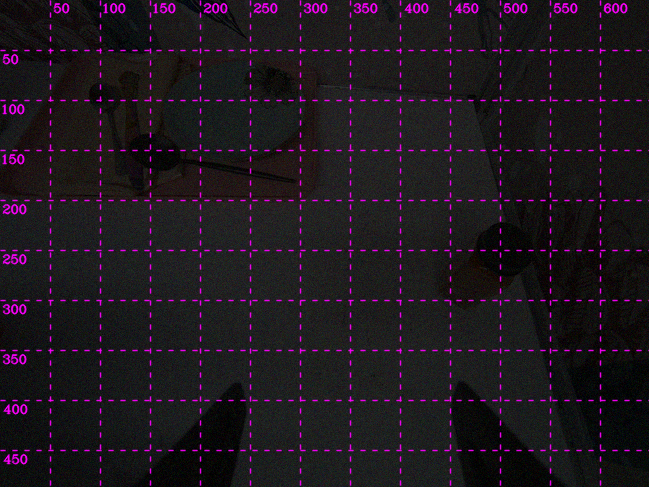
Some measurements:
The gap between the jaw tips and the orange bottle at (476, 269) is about 7.6 inches.
